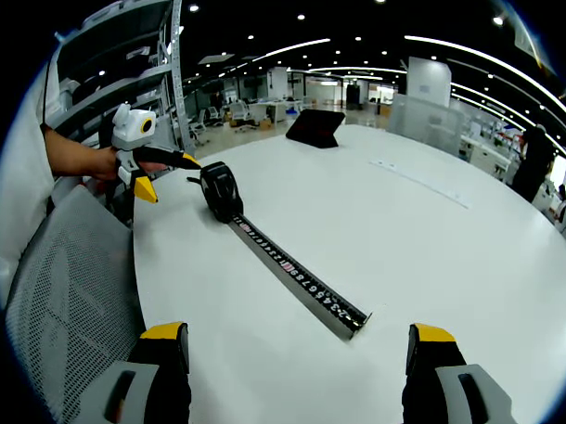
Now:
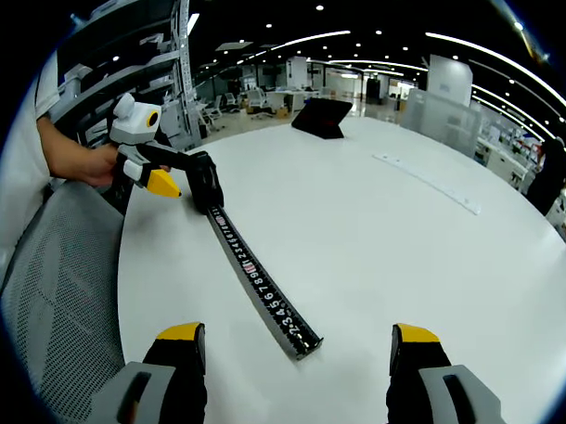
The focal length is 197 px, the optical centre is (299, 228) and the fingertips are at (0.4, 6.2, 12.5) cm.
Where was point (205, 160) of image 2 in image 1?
[224, 171]
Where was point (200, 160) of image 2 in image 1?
[219, 171]
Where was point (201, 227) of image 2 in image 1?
[225, 235]
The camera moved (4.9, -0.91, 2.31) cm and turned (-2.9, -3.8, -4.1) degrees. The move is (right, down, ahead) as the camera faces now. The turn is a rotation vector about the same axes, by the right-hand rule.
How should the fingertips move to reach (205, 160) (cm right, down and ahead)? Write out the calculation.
Same point in image 1: (224, 171)
Lens distortion: too large to triangulate
Estimated depth ~ 25.2 cm
Right of the camera ~ -13.7 cm
Down from the camera ~ -9.8 cm
Offset = (right, down, depth) - fingertips = (-13.7, -9.8, 25.2) - (0.4, 6.2, 12.5) = (-14.1, -16.0, 12.7) cm
Is that point where the fingertips would close? no
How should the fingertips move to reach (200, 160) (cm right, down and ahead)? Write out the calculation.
Same point in image 1: (219, 171)
Lens distortion: too large to triangulate
Estimated depth ~ 24.9 cm
Right of the camera ~ -14.3 cm
Down from the camera ~ -9.8 cm
Offset = (right, down, depth) - fingertips = (-14.3, -9.8, 24.9) - (0.4, 6.2, 12.5) = (-14.7, -16.0, 12.4) cm
Is that point where the fingertips would close? no
